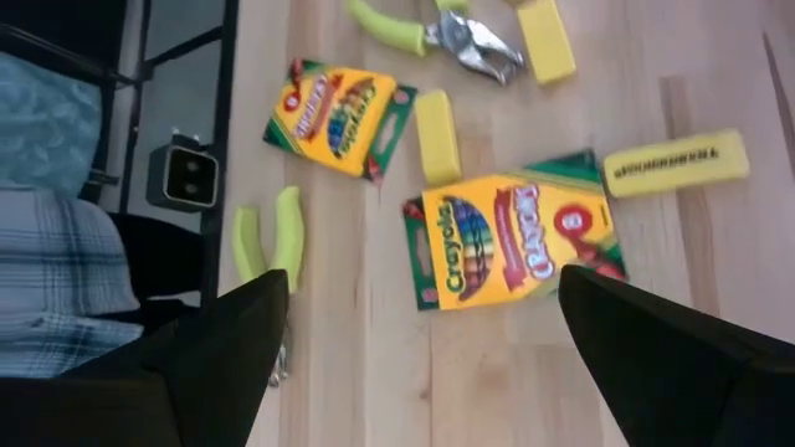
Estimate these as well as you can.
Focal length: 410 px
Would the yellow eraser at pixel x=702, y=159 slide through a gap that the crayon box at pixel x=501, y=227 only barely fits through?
Yes.
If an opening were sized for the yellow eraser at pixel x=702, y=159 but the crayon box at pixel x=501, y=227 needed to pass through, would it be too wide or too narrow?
Too narrow.
